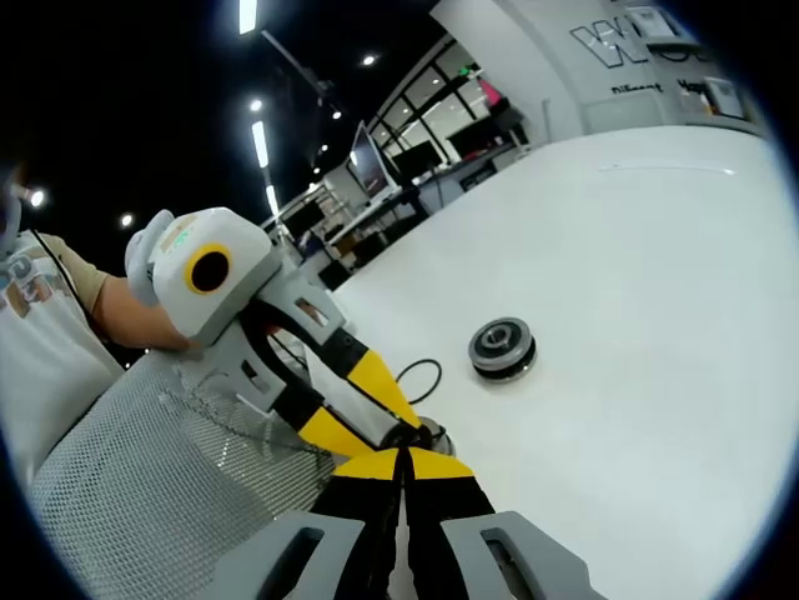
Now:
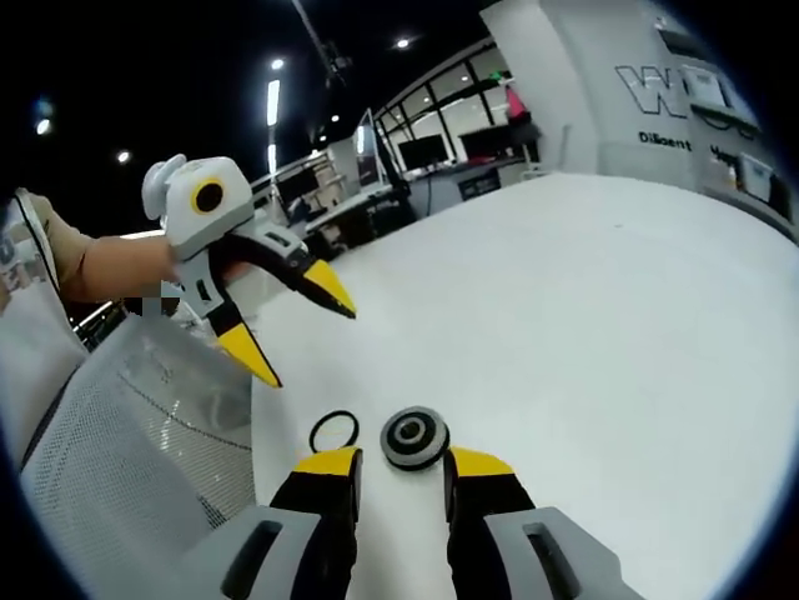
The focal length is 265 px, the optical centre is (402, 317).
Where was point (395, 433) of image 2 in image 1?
[482, 345]
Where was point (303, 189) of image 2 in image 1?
[311, 222]
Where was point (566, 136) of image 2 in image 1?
[546, 111]
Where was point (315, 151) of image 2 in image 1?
[312, 185]
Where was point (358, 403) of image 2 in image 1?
[433, 349]
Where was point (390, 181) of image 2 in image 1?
[399, 184]
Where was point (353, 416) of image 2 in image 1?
[433, 360]
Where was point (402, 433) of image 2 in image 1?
[489, 339]
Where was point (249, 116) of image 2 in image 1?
[239, 163]
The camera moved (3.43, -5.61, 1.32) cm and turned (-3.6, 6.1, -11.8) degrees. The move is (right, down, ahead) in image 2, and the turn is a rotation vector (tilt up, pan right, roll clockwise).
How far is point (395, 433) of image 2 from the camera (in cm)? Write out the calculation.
Same point in image 1: (482, 345)
Lens distortion: small
Without the rotation = (482, 345) rotated by (3.6, -6.1, 11.8) degrees = (446, 340)
Shift in y = 340 - 433 = -93 px
Pixels from centre = 340 - 317 = 23 px
Depth = (focal length × move down - pixels from centre × move ahead) / shift = (265 × (-5.61) - 23 × 1.32) / (-93) = (-1486.65 - 30.36) / (-93) = -1517.01 / (-93) = 16.3 cm
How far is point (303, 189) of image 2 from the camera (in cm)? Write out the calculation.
Same point in image 1: (311, 222)
Lens distortion: too large to triangulate
Estimated depth ≈ 281.4 cm
